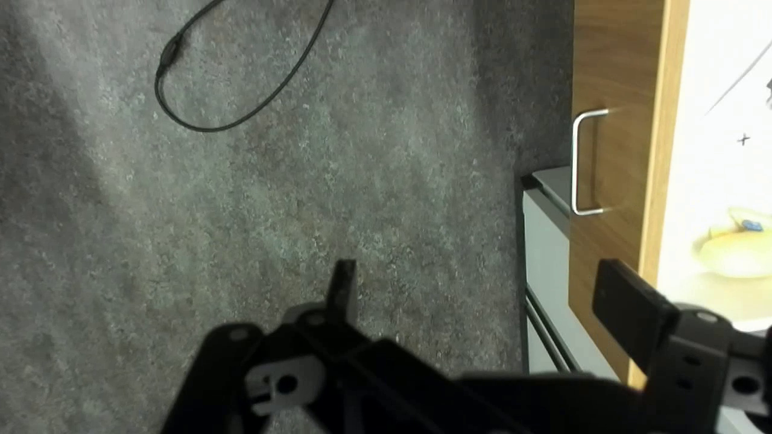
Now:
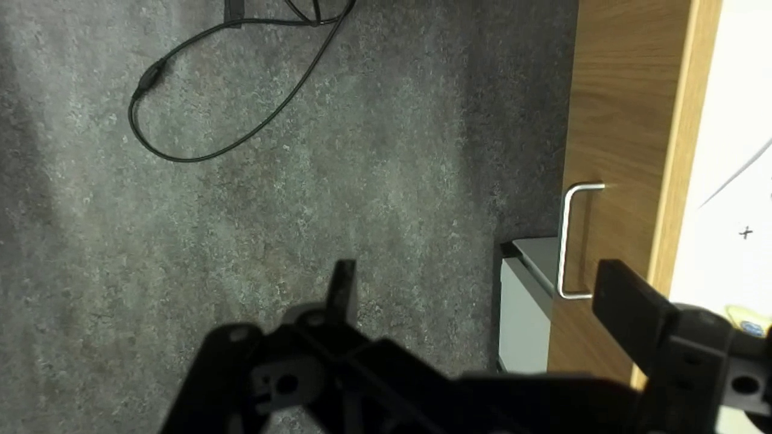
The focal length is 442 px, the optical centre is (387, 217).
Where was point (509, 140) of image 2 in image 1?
[522, 73]
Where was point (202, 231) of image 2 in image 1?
[238, 195]
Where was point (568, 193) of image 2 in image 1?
[576, 121]
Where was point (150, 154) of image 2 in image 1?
[180, 127]
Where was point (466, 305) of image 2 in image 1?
[492, 239]
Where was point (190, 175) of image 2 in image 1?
[220, 143]
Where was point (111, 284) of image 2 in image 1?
[163, 252]
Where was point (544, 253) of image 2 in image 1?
[564, 181]
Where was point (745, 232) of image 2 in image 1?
[743, 139]
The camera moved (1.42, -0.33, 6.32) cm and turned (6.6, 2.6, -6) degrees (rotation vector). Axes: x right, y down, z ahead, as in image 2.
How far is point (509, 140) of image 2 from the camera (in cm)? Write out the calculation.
Match in image 1: (522, 73)
Lens distortion: small
With the camera's turn undone = (522, 73) rotated by (-6.6, -2.6, 6) degrees = (508, 142)
Parallax in y = 142 - 140 = 2 px, too small to triangulate
Estimated depth: about 116.2 cm
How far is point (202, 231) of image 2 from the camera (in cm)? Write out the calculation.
Match in image 1: (238, 195)
Lens distortion: small
With the camera's turn undone = (238, 195) rotated by (-6.6, -2.6, 6) degrees = (216, 229)
Parallax in x = 216 - 202 = 14 px
Pixels from centre = 216 - 387 = -171 px
Depth = (focal length * move right - pixels from centre * move ahead) / parallax = (442 * 1.42 - (-171) * 6.32) / 14 = (627.64 - (-1080.72)) / 14 = 1708.36 / 14 = 122.0 cm
